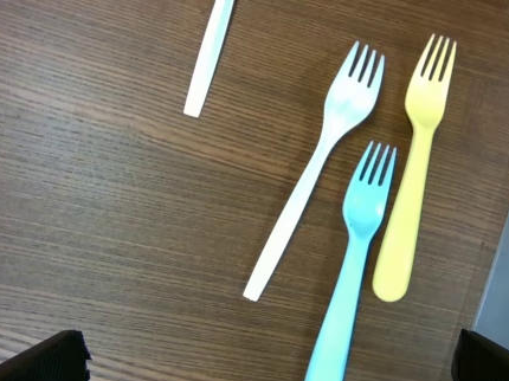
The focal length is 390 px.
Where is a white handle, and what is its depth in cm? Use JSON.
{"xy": [290, 214], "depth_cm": 22.6}
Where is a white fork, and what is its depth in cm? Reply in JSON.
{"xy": [354, 90], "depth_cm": 22.0}
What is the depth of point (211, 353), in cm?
22.0
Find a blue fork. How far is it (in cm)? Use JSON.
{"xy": [367, 195], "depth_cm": 22.8}
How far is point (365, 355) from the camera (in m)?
0.231
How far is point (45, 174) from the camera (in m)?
0.211
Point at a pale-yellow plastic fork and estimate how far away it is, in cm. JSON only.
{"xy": [430, 82], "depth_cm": 23.3}
